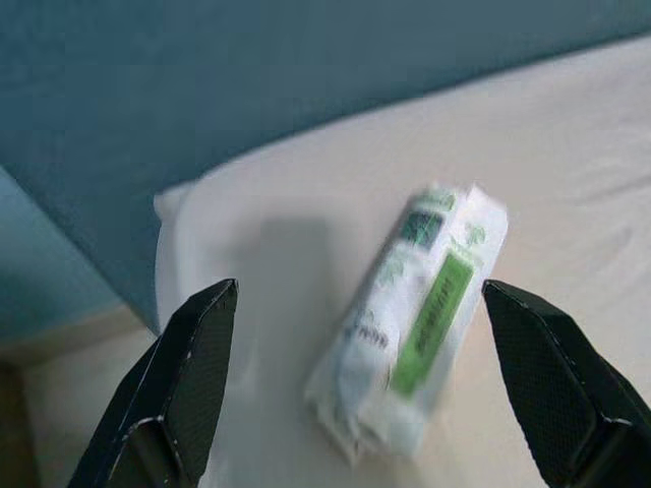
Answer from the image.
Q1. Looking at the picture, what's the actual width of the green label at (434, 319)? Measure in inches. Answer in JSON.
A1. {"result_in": 0.6}

